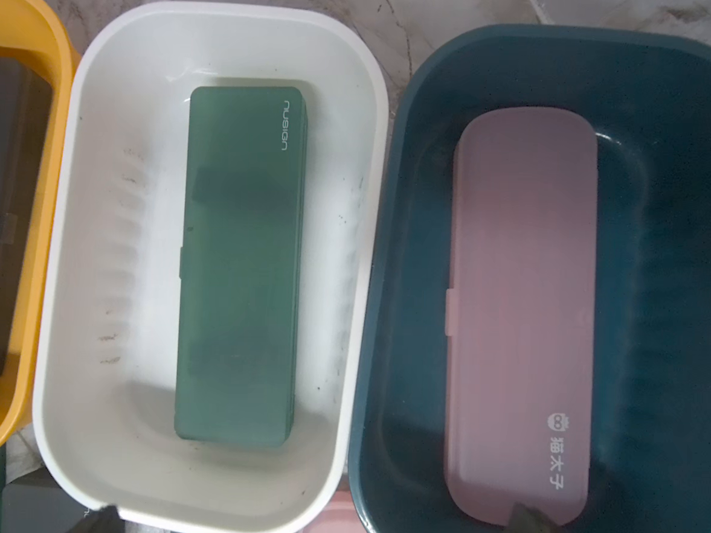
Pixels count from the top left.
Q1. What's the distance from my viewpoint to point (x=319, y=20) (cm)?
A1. 20.5 centimeters

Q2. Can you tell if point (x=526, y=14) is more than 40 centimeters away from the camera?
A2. no

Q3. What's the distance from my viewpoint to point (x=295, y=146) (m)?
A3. 0.236 meters

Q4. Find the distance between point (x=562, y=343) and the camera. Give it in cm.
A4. 22.9 centimeters

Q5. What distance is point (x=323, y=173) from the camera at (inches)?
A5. 10.4 inches

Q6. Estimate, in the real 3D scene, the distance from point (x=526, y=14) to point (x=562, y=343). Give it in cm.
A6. 18.8 centimeters

